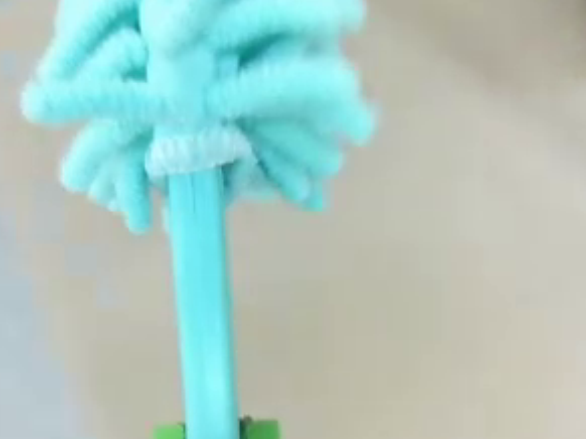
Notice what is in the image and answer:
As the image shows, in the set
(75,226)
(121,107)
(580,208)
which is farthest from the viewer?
(75,226)

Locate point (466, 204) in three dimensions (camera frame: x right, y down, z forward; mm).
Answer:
(100, -9, 414)

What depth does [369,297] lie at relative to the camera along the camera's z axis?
1.393 feet

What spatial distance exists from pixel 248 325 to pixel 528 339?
0.548 ft

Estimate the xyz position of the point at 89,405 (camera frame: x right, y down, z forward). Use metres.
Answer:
(-0.132, 0.123, 0.457)

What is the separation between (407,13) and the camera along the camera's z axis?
416mm

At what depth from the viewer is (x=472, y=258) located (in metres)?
0.414

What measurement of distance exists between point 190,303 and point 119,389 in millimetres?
357

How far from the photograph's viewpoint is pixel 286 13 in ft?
0.386

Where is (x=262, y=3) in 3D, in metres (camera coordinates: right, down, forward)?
(-0.004, -0.035, 0.117)

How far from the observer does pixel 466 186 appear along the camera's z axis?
16.27 inches

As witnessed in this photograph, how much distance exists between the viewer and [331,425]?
43.1 centimetres

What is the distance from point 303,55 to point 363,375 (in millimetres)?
329

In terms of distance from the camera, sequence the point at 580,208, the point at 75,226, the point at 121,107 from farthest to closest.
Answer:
the point at 75,226 → the point at 580,208 → the point at 121,107

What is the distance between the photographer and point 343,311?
0.427 m

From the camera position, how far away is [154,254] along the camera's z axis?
0.445 m

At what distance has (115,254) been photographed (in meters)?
0.450

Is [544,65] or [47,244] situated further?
[47,244]

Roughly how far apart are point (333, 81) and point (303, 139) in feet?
0.041

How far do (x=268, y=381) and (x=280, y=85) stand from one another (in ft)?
1.114

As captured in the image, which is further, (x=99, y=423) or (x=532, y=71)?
(x=99, y=423)

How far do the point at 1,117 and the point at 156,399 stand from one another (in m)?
0.215

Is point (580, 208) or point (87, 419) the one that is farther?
point (87, 419)
